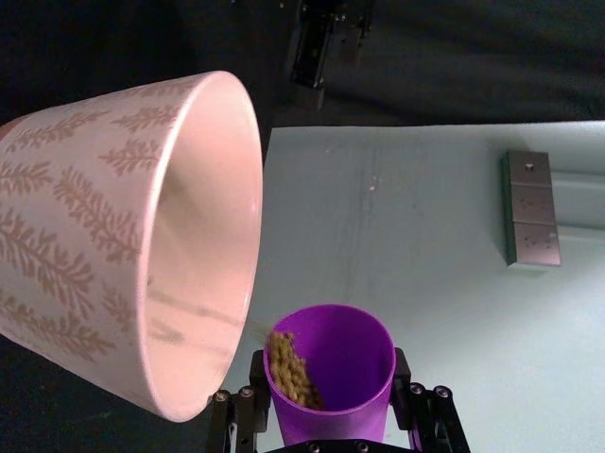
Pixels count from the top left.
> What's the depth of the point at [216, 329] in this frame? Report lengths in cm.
19.1 cm
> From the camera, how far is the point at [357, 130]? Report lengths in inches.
36.1 in
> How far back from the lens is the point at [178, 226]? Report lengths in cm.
21.1 cm
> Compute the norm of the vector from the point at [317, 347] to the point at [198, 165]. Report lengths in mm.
111 mm
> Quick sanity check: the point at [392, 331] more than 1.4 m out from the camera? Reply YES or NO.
NO
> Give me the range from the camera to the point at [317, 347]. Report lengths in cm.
16.8 cm
